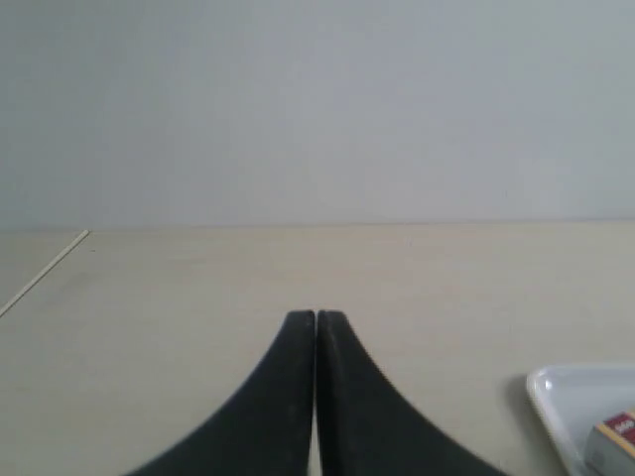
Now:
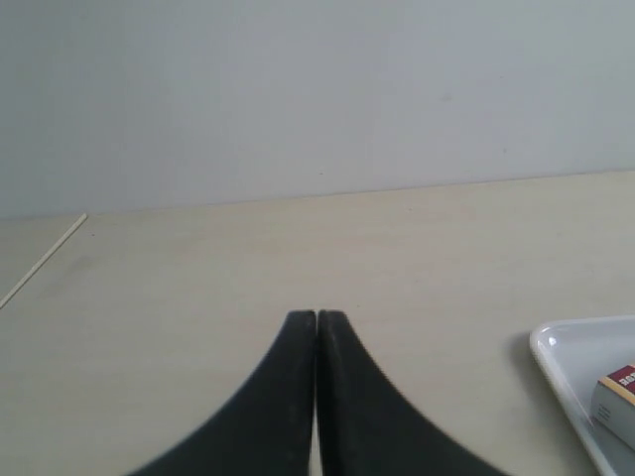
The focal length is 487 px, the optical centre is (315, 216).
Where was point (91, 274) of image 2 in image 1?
[89, 290]
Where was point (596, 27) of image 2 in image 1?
[598, 79]
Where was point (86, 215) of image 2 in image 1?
[88, 231]
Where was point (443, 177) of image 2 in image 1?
[443, 214]
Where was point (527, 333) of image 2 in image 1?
[523, 376]
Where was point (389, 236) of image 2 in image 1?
[388, 269]
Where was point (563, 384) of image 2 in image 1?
[557, 427]
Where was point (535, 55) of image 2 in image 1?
[538, 102]
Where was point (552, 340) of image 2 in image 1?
[548, 384]
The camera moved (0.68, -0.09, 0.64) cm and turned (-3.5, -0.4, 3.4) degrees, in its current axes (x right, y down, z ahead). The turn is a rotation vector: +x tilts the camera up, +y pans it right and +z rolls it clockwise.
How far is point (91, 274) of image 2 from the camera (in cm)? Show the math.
Same point in image 1: (89, 290)
Lens distortion: small
Corrected for the turn = (89, 290) rotated by (3.5, 0.4, -3.4) degrees = (99, 273)
Parallax in x = 99 − 91 = 8 px, too small to triangulate
Depth by eye ≈ 57.8 cm
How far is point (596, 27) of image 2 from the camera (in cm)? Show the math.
Same point in image 1: (598, 79)
Lens distortion: small
Corrected for the turn = (598, 79) rotated by (3.5, 0.4, -3.4) degrees = (599, 28)
Parallax in x = 599 − 596 = 3 px, too small to triangulate
Depth by eye ≈ 60.2 cm
